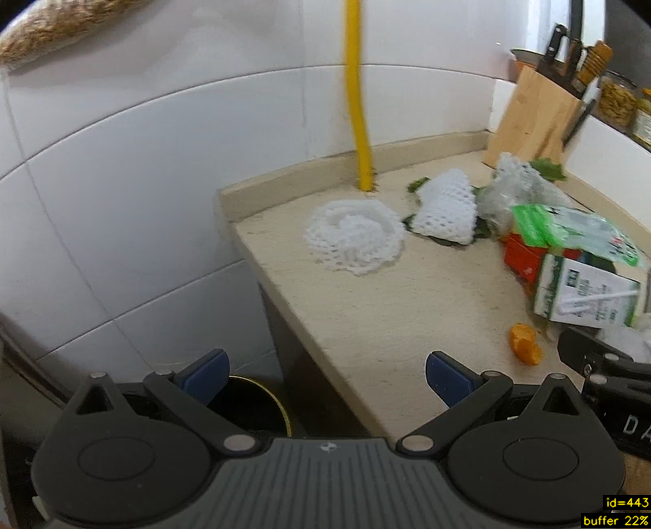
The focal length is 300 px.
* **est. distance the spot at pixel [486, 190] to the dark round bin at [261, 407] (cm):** 48.4
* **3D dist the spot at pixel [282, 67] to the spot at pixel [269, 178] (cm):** 13.5
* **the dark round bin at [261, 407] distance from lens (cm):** 50.4
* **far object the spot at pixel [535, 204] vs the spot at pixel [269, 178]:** spot at pixel [269, 178]
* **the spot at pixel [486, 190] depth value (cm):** 26.9
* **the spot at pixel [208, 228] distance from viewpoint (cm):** 35.3
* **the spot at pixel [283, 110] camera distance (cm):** 30.9
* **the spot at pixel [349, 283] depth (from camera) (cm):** 27.3
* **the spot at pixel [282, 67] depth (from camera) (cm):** 27.3
